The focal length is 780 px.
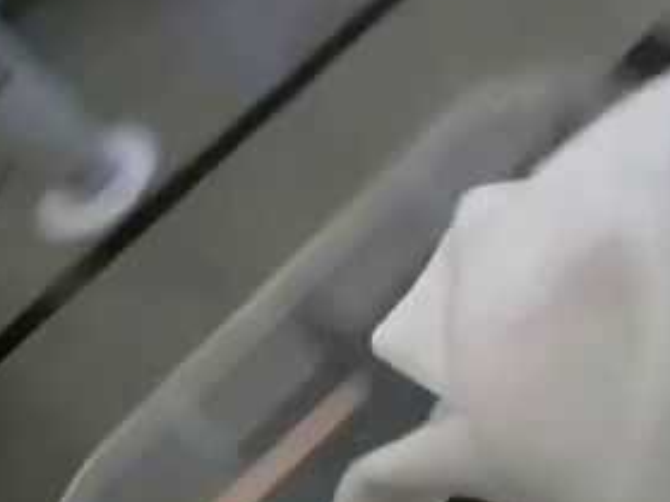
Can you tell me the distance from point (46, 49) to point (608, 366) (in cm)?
251.0

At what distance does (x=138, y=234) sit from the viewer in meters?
1.804

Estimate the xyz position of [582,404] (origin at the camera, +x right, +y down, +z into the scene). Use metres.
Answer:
(0.025, 0.016, 0.076)

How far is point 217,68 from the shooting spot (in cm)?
202.0

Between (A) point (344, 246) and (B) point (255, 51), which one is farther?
(B) point (255, 51)

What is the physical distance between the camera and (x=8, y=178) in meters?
2.114

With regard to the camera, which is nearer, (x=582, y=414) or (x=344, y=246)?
(x=582, y=414)

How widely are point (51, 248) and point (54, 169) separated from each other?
0.626 feet

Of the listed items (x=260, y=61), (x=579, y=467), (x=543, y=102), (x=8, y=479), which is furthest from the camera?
(x=260, y=61)

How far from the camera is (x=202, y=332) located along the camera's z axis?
1566 millimetres

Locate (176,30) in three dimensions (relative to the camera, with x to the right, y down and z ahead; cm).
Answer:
(-39.5, -56.9, 218.3)

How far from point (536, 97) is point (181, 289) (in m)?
1.487

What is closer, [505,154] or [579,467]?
[579,467]

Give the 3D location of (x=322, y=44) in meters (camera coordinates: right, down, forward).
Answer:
(-0.017, -0.479, 1.898)

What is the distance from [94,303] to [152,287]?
0.458ft

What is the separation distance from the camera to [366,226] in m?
0.234

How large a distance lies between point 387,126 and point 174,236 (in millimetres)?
513

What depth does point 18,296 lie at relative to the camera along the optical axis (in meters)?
1.865

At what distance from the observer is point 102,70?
2.216 meters

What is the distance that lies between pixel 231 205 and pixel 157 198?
0.691 feet

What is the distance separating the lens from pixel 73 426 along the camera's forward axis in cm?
157.5

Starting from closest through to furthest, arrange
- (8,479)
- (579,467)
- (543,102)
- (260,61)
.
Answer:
(579,467) → (543,102) → (8,479) → (260,61)

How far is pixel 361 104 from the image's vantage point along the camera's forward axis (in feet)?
5.677
